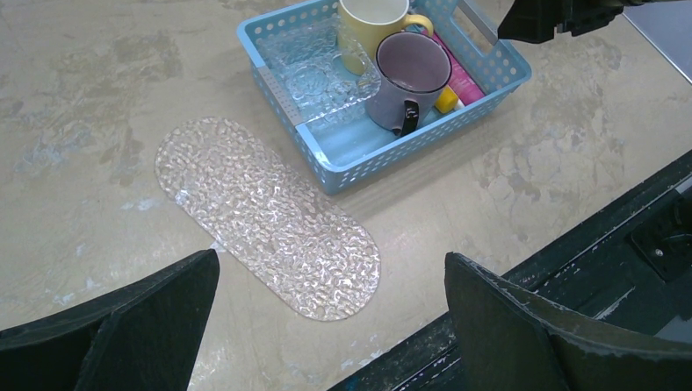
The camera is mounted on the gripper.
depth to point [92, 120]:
0.44 metres.
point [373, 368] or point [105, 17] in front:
Point [373, 368].
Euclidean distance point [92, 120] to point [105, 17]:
0.16 metres.
